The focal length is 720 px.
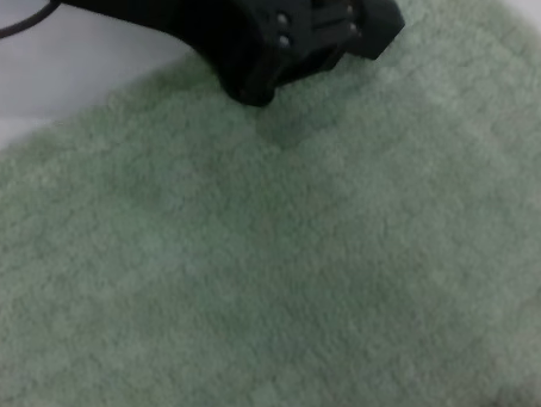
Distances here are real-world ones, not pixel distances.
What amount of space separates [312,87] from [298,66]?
3.5 cm

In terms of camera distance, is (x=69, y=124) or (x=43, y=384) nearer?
(x=43, y=384)

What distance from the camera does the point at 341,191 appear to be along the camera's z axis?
0.824ft

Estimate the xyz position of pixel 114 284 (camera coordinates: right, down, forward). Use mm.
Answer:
(-50, 26, 234)

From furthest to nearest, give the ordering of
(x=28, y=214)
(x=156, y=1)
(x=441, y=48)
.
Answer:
(x=441, y=48)
(x=28, y=214)
(x=156, y=1)

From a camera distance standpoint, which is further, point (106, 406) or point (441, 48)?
point (441, 48)

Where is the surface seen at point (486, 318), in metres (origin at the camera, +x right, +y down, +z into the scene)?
(0.070, 0.037, 0.236)

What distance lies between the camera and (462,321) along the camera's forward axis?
0.235 meters

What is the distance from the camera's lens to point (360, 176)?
9.99 inches

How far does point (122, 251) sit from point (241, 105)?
68mm

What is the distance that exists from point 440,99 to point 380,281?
75mm

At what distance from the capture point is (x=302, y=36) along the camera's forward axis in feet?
0.713

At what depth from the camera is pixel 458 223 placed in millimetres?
249

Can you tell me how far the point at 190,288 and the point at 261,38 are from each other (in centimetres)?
8.3

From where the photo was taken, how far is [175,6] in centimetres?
21.5

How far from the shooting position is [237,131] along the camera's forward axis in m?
0.258

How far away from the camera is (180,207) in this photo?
0.245 metres
